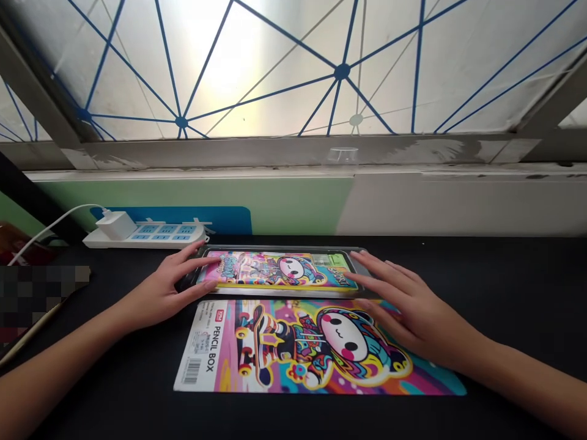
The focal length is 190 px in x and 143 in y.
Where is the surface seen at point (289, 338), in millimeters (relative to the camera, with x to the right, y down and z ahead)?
(-6, 191, 239)

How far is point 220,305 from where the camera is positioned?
261 mm

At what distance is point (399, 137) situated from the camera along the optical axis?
15.15 inches

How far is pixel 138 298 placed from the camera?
20.5 centimetres

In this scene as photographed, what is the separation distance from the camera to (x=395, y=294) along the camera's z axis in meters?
0.236

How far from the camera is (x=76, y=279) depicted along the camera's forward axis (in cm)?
27.0

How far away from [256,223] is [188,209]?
0.496 ft

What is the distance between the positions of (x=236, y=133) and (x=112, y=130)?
0.751 feet

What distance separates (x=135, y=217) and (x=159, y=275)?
231mm

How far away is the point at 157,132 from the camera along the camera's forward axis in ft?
1.022

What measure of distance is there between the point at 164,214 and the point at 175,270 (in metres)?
0.202

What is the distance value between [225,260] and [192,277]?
0.193ft

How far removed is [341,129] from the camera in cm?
36.3

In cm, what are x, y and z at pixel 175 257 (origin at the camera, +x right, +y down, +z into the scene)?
(-17.8, 7.7, 26.5)

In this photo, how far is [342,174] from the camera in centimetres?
35.4

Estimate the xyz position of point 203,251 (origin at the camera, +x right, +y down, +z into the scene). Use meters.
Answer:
(-0.155, 0.072, 0.309)

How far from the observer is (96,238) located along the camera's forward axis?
0.314 metres
